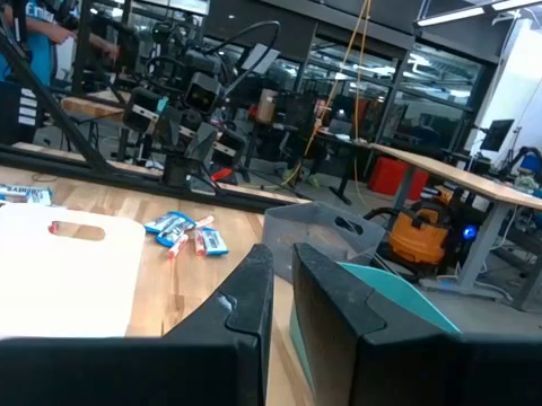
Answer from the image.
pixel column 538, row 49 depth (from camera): 4.5 m
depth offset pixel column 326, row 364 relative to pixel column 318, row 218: -0.6 m
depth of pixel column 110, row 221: 0.4 m
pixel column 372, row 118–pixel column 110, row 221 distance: 4.9 m
